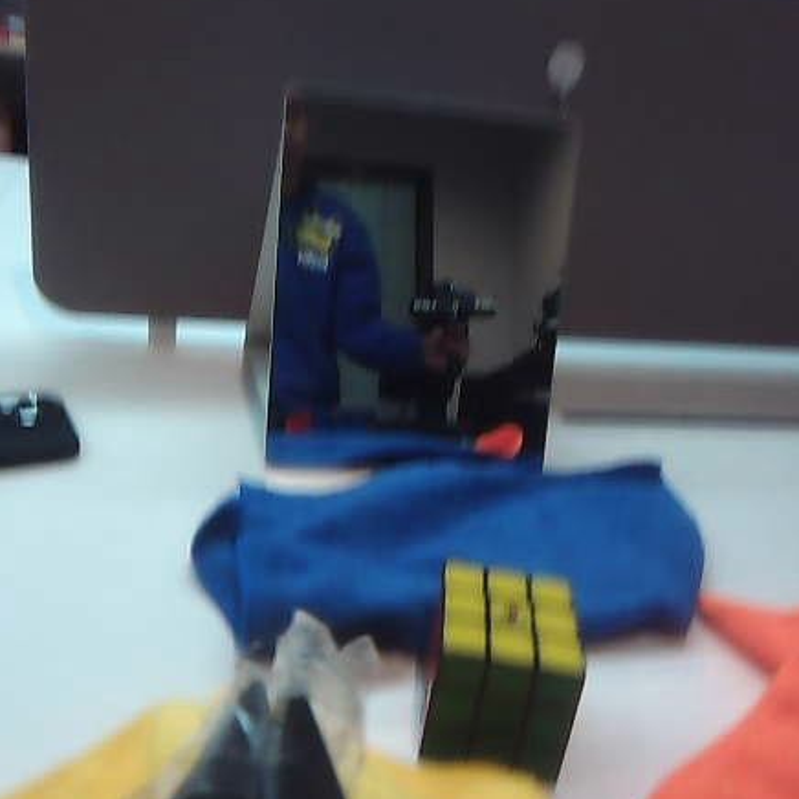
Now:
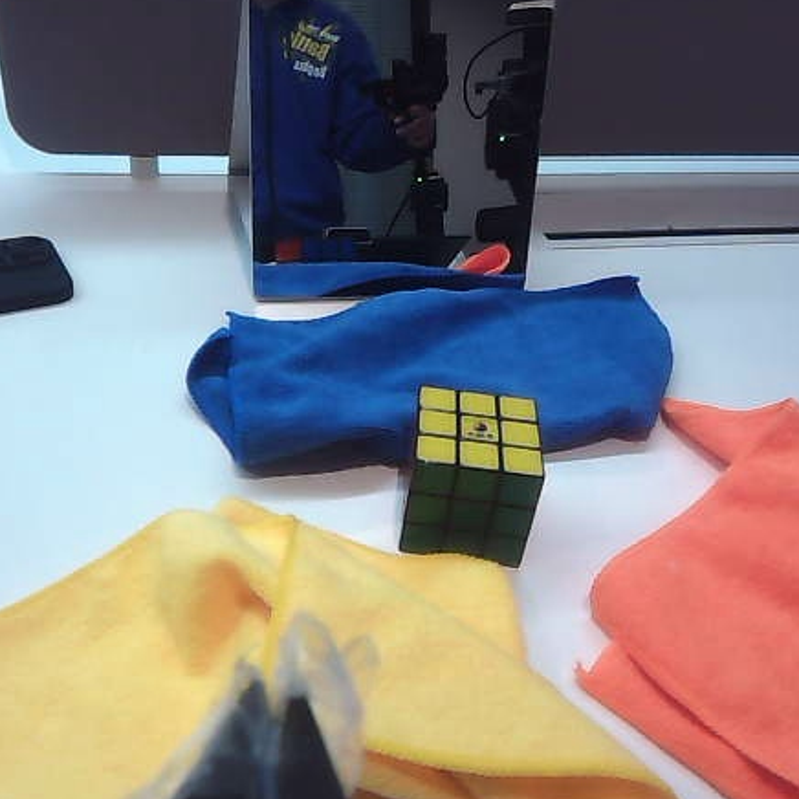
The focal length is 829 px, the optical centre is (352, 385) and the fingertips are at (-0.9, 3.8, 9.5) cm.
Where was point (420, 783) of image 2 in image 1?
out of view
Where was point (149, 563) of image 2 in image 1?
[136, 766]
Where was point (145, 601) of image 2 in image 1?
out of view
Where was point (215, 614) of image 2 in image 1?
out of view
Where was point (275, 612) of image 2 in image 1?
out of view
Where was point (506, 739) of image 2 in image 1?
out of view
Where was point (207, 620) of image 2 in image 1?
out of view
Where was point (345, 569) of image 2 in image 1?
[359, 780]
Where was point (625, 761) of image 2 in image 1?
out of view
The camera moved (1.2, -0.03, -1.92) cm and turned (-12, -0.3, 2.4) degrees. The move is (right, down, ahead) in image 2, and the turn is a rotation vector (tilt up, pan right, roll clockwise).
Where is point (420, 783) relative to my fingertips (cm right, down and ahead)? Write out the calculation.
Same point in image 1: out of view, so can't triangulate
Depth ≈ 26.7 cm
Right of the camera = (x - centre x) * depth / focal length = (420 - 352) * 26.7 / 829 = 2.2 cm
Down from the camera = (y - centre y) * depth / focal length = (783 - 385) * 26.7 / 829 = 12.8 cm
From the fingertips = (right, down, depth) - fingertips = (2.2, 12.8, 26.7) - (-0.9, 3.8, 9.5) = (3.1, 9.0, 17.2) cm
If I closed now, would that point be between the fingertips? no
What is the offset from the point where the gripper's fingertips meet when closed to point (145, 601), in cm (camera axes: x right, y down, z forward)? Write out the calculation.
Same point in image 1: out of view, so can't triangulate
Depth ≈ 33.8 cm
Right of the camera = (x - centre x) * depth / focal length = (145 - 352) * 33.8 / 829 = -8.4 cm
Down from the camera = (y - centre y) * depth / focal length = (601 - 385) * 33.8 / 829 = 8.8 cm
From the fingertips = (right, down, depth) - fingertips = (-8.4, 8.8, 33.8) - (-0.9, 3.8, 9.5) = (-7.5, 5.0, 24.3) cm
If I closed now, would that point be between the fingertips? no
